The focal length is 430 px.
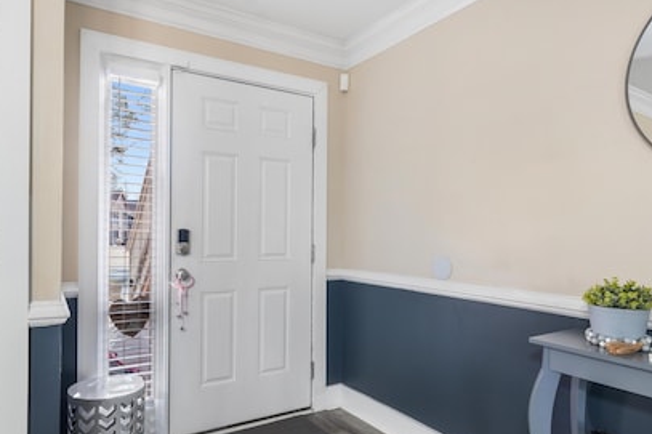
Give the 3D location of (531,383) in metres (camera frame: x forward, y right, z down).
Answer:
(1.92, 0.91, 0.75)

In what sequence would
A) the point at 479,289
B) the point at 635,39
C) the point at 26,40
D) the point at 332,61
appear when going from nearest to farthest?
1. the point at 26,40
2. the point at 635,39
3. the point at 479,289
4. the point at 332,61

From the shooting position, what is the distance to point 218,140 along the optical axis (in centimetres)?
260

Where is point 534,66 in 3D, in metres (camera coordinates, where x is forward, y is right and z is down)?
(2.04, 0.92, -0.67)

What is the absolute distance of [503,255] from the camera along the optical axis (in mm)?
2082

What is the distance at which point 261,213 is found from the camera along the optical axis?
275 centimetres

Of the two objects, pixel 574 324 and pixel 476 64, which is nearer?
pixel 574 324

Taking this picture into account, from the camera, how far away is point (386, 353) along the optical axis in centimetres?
267

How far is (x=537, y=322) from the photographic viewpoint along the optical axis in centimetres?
191

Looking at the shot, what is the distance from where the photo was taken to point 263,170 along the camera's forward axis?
2759 millimetres

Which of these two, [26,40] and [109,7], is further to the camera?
[109,7]

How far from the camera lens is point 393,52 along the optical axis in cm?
278

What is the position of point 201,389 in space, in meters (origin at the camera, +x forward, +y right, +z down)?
(2.44, -0.76, 1.05)

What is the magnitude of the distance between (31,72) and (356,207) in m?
2.04

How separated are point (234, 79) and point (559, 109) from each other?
1.79 metres

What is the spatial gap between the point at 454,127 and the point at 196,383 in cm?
207

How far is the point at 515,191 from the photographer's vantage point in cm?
207

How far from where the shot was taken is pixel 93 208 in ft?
7.14

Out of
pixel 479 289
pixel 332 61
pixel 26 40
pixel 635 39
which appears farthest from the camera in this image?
pixel 332 61

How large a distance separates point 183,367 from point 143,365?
0.23 meters

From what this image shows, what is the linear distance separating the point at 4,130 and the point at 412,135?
2.02 metres

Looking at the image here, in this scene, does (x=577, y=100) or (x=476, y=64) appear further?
(x=476, y=64)

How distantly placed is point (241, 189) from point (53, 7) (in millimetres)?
1367
